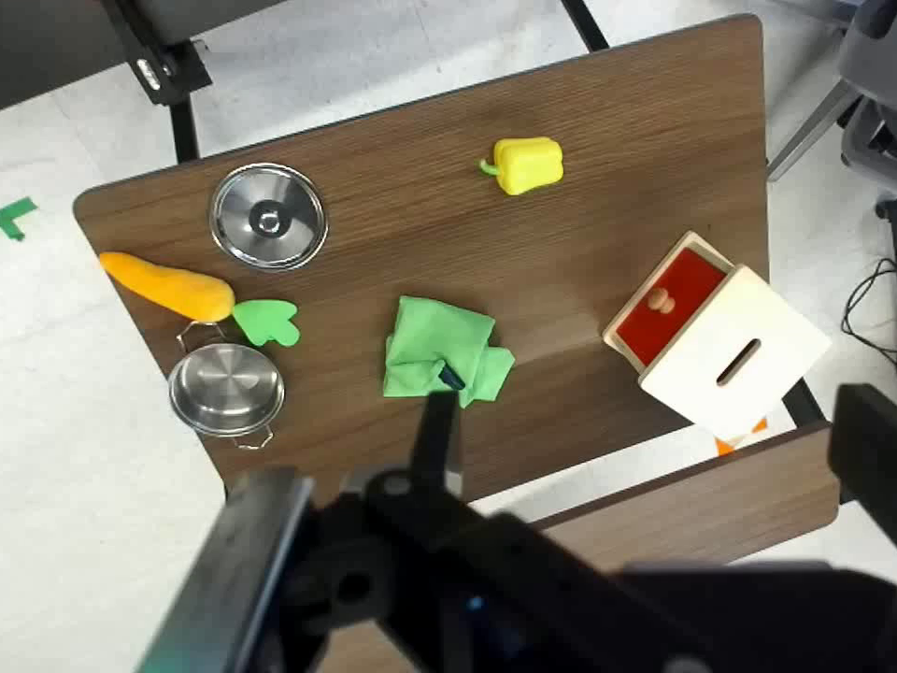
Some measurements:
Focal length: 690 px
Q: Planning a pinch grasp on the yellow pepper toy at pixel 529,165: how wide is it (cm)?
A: 4.7 centimeters
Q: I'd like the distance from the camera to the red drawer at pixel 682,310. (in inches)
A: 26.1 inches
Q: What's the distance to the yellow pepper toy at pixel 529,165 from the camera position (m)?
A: 0.593 meters
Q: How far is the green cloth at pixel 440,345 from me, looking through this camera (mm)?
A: 644 millimeters
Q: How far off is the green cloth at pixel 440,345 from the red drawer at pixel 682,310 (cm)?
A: 23.4 centimeters
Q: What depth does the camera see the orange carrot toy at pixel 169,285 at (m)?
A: 0.573 meters
